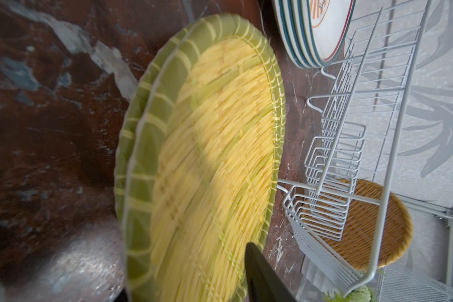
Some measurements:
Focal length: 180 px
Along the gripper's axis, how far is the woven plate at (x=205, y=159) ahead of the jaws? Roughly is fine. Spell it out.
Four centimetres
How far must the end effector travel sideways and vertically to aim directly at the woven plate at (x=205, y=159)? Roughly is fine. Spell it out.
Zero centimetres left, three centimetres up
